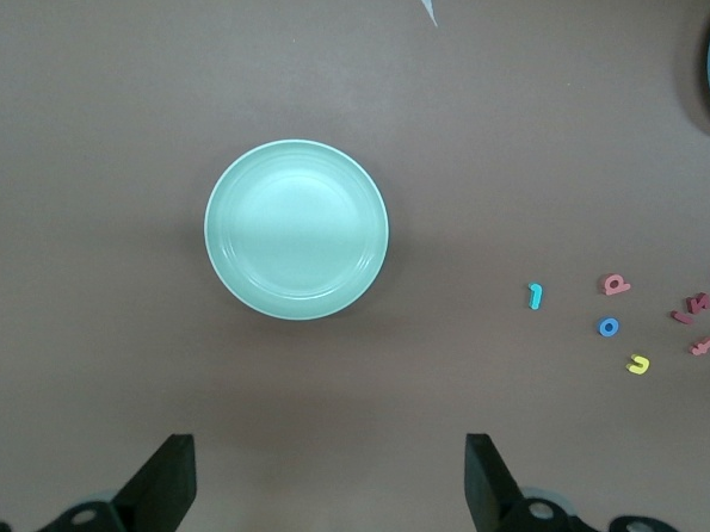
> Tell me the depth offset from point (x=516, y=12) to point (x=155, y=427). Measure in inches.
Approximately 3.3 inches.
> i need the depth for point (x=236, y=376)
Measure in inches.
Approximately 22.1 inches.
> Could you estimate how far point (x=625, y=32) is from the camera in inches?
Approximately 19.6 inches.
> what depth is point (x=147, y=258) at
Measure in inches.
Approximately 20.5 inches.
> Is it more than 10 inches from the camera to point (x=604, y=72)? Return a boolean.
True
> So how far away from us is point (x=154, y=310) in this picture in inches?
Approximately 21.1 inches.
